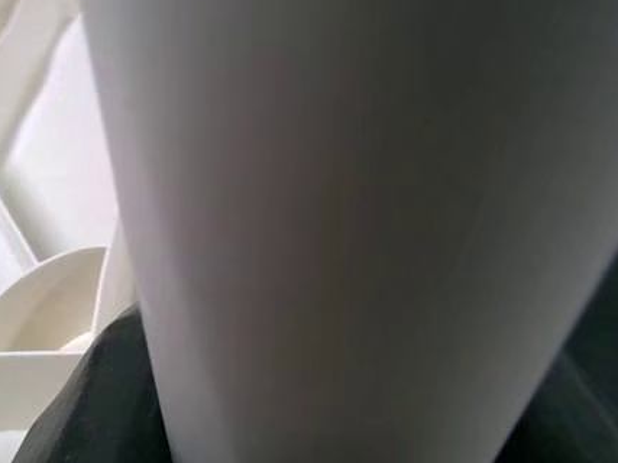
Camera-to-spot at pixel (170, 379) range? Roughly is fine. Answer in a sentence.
The spot at pixel (170, 379) lies at roughly 6 centimeters from the camera.

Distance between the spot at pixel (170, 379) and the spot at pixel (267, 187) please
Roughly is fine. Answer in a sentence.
From the spot at pixel (170, 379) to the spot at pixel (267, 187) it is 2 centimeters.

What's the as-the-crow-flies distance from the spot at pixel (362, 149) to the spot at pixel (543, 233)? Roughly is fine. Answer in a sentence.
Between the spot at pixel (362, 149) and the spot at pixel (543, 233), the distance is 2 centimeters.

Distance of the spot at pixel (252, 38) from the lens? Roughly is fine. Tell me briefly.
The spot at pixel (252, 38) sits 5 centimeters from the camera.

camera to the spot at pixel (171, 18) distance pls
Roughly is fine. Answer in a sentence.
The z-distance from the camera to the spot at pixel (171, 18) is 5 centimeters.

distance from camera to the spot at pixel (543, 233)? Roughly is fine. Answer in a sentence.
Looking through the camera, the spot at pixel (543, 233) is about 6 centimeters away.

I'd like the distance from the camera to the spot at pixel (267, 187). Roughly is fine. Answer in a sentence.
The camera is separated from the spot at pixel (267, 187) by 5 centimeters.

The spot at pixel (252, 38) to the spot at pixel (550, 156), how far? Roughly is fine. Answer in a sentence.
The 3D distance between the spot at pixel (252, 38) and the spot at pixel (550, 156) comes to 3 centimeters.

